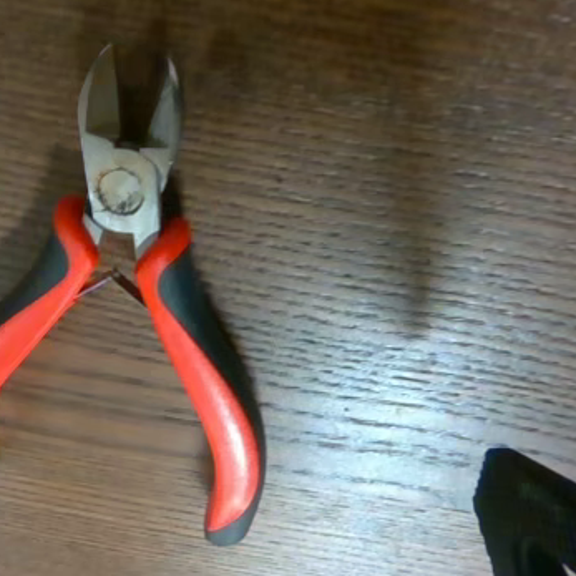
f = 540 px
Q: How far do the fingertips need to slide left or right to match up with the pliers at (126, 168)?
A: 1.4 centimeters left
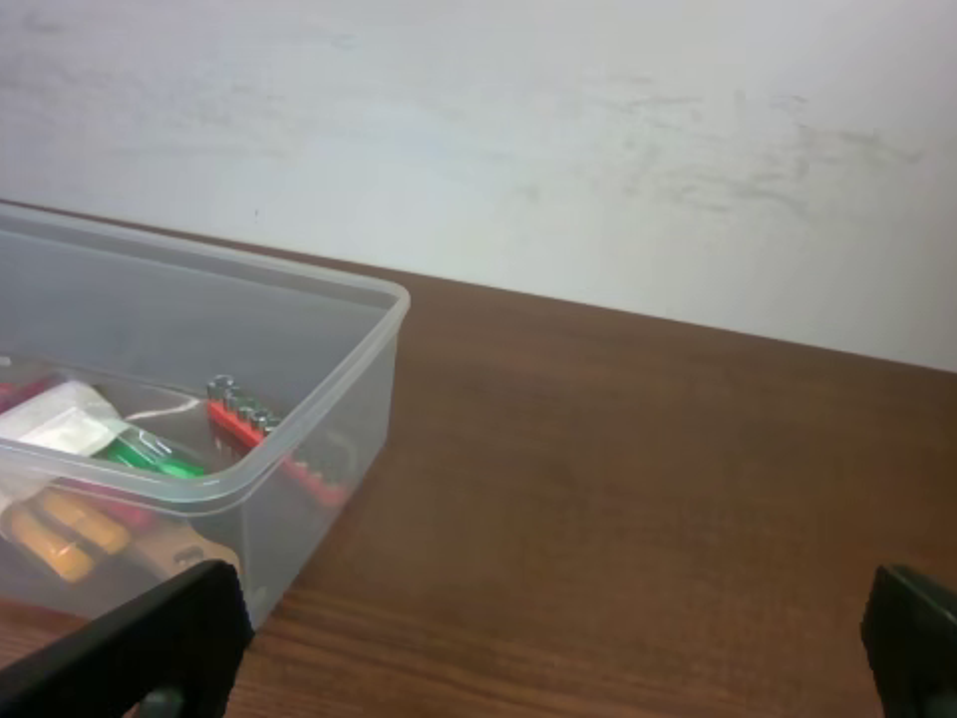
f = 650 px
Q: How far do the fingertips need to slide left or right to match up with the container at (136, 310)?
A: 25.5 centimeters left
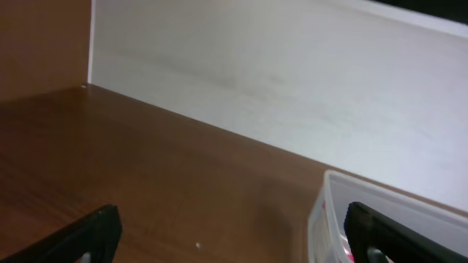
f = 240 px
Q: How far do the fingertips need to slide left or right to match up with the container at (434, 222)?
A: 30.0 centimeters right
